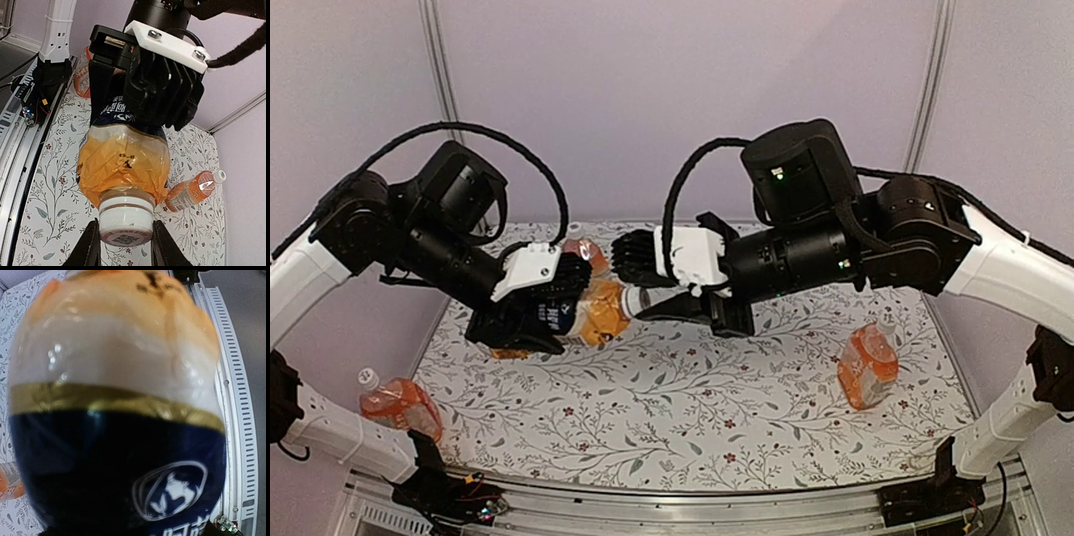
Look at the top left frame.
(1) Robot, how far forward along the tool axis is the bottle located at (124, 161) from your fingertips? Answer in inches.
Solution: About 0.8 inches, forward only.
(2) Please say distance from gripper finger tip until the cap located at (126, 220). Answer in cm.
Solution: The fingertips are 1.5 centimeters from the cap located at (126, 220).
